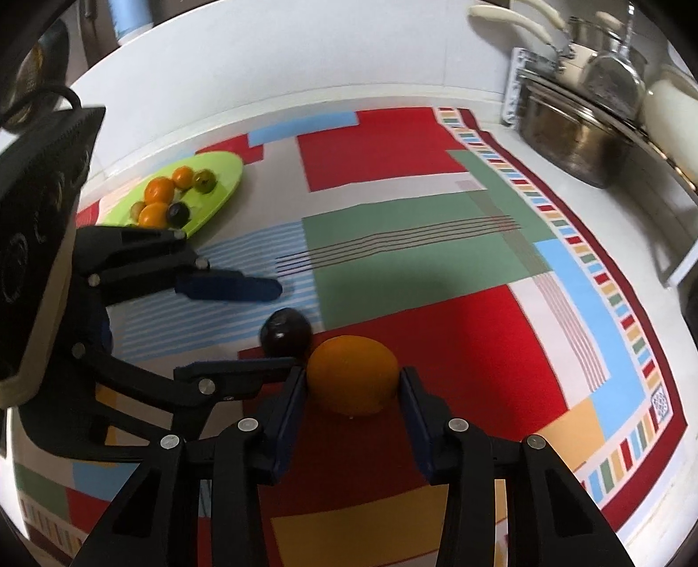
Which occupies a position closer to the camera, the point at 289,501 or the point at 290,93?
the point at 289,501

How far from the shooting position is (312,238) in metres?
0.207

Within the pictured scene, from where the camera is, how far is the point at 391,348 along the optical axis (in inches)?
5.87

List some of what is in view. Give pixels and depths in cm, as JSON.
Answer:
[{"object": "orange", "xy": [353, 376], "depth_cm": 9.9}]

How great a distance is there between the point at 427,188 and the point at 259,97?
0.279 m

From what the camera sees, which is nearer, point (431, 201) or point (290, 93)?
point (431, 201)

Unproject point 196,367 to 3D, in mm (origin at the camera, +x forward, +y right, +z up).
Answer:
(97, -64, -34)

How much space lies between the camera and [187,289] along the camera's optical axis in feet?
0.399

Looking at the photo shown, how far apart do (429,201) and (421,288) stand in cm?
9.9

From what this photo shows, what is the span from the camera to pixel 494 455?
58 mm

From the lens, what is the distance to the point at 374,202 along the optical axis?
23.1 cm

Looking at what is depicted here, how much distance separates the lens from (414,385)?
0.094 metres

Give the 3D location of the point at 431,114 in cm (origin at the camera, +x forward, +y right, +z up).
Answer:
(34.9, 12.5, 26.4)

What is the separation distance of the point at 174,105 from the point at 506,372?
1.593ft

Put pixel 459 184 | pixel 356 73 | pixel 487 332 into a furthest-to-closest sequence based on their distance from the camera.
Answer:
pixel 356 73
pixel 459 184
pixel 487 332

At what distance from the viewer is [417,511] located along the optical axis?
9.4 cm

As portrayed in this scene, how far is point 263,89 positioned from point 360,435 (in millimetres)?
419

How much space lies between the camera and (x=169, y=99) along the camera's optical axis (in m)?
0.260
